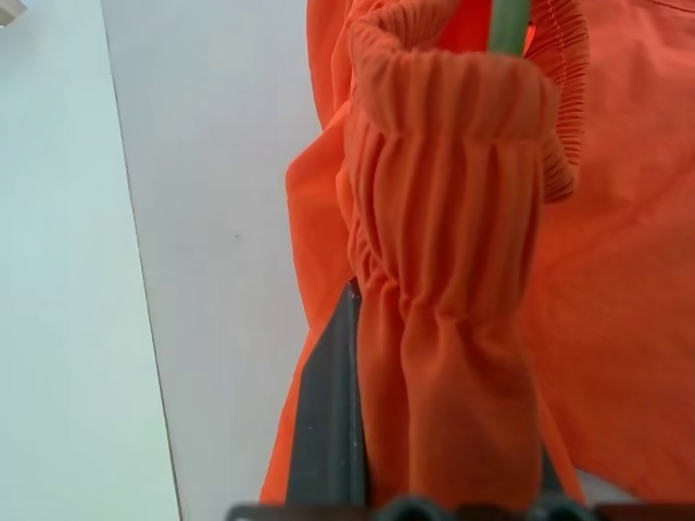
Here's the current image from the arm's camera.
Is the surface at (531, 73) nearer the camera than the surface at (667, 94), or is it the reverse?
The surface at (531, 73).
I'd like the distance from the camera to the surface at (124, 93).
445 mm.
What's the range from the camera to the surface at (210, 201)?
345 mm.
